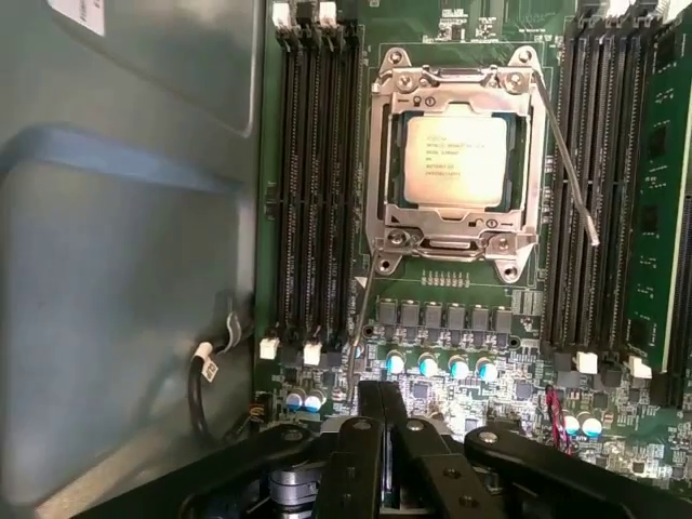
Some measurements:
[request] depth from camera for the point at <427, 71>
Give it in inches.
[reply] It's roughly 7.3 inches from the lens.
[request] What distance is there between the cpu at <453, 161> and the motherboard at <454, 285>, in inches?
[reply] Around 2.2 inches.
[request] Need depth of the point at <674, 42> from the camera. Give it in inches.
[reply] It's 6.2 inches away.
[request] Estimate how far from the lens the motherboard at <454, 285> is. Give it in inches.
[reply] I'd estimate 7.6 inches.
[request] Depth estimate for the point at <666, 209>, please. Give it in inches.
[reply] The point at <666, 209> sits about 6.2 inches away.
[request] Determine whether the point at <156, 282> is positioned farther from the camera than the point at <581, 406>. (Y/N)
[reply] N
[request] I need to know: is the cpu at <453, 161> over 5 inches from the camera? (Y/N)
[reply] Y
